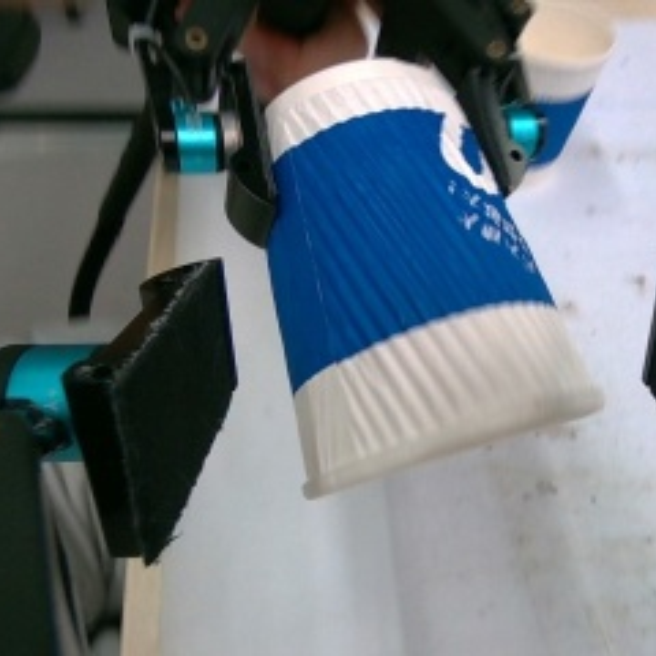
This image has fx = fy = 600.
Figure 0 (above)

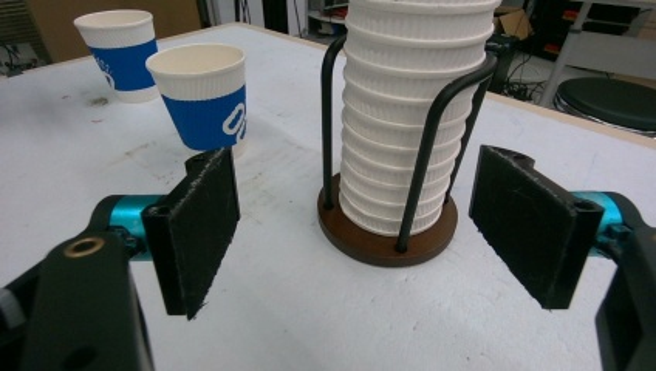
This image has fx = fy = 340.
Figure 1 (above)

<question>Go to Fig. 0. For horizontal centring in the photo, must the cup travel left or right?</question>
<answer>Left</answer>
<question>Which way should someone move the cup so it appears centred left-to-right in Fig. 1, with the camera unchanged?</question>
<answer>Right</answer>
